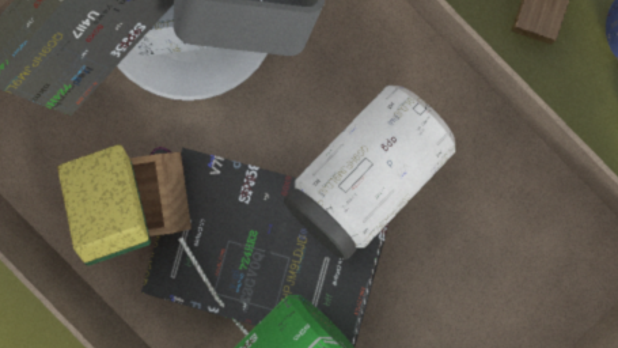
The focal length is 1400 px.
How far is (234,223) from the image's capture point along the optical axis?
1256mm

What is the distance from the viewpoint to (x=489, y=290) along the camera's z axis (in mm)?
1279

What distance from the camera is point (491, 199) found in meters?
1.279

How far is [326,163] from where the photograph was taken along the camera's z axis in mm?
1175

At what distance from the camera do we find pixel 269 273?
124.4cm

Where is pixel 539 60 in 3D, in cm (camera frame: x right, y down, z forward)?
(21.3, -10.5, 128.1)

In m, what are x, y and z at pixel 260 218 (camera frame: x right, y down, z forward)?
(-0.044, 0.040, 1.252)

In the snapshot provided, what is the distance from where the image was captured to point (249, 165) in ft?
4.133

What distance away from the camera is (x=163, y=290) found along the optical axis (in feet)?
4.144

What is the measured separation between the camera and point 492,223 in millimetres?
1279
